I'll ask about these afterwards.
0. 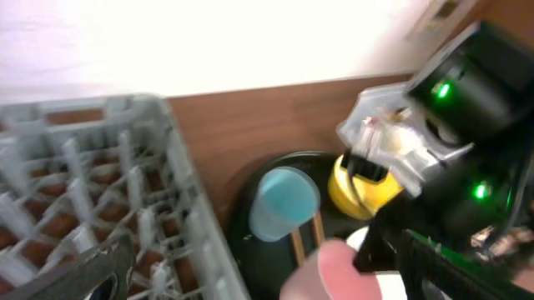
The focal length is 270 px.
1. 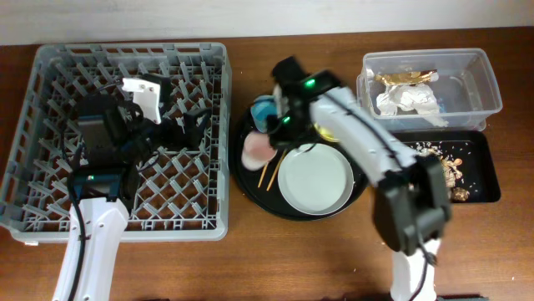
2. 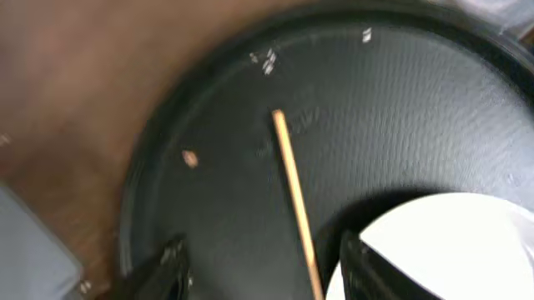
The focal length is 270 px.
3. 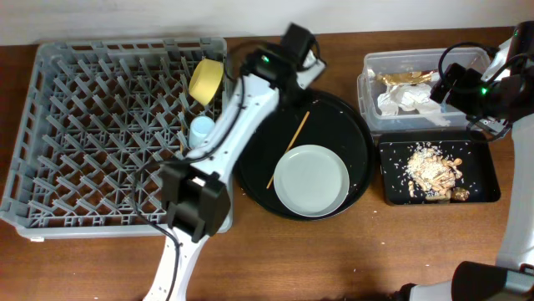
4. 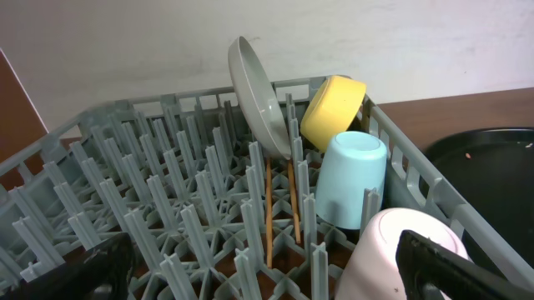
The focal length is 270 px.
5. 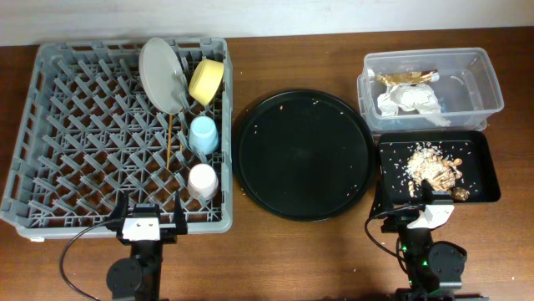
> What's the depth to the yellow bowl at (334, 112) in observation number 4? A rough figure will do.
Somewhere near 355 millimeters.
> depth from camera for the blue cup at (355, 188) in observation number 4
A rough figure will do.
261 millimeters.
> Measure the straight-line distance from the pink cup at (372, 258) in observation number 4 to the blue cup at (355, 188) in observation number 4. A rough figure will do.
Close to 104 millimeters.
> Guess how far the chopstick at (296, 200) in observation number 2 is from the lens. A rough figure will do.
It's 213 millimeters away.
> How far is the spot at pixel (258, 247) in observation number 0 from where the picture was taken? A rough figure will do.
370 millimeters from the camera.
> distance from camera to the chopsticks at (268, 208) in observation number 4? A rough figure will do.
322 millimeters from the camera.
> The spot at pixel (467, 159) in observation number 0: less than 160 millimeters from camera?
no
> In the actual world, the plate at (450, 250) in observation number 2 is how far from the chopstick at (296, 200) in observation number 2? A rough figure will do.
Looks like 130 millimeters.
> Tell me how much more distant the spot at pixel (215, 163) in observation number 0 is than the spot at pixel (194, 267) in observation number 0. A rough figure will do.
125 millimeters behind.
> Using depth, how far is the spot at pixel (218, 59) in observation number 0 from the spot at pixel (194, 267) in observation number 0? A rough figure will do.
About 357 millimeters.
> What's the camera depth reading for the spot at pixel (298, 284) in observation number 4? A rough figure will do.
Depth: 250 millimeters.
